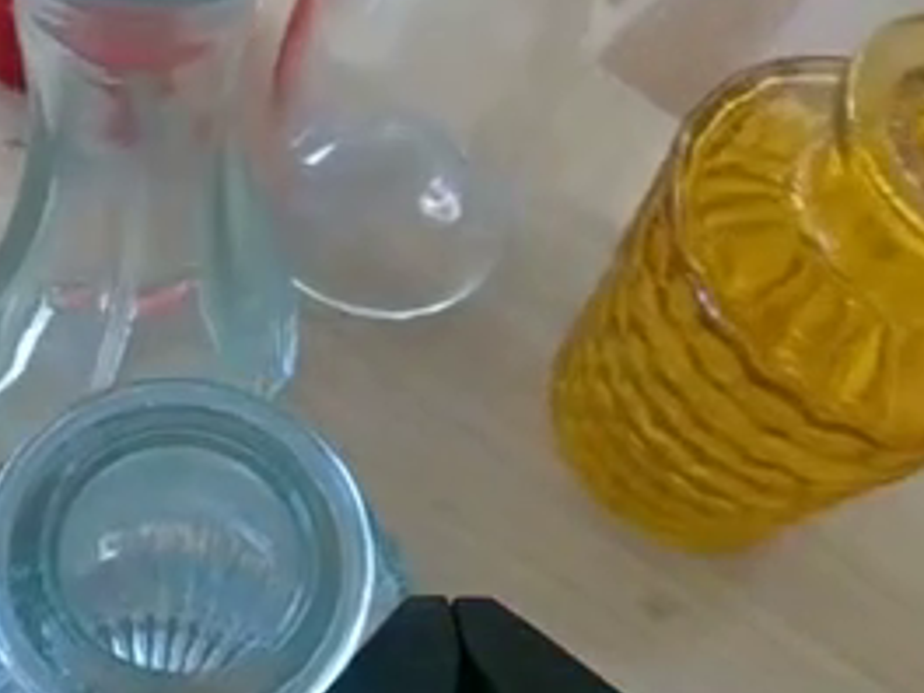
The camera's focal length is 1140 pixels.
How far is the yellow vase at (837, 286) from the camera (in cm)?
18.2
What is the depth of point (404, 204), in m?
0.258
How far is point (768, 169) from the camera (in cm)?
17.0
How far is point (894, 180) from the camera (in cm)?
15.7
